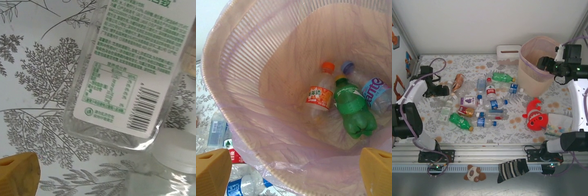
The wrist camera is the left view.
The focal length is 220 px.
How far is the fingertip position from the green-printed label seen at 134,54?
6.5 cm away.
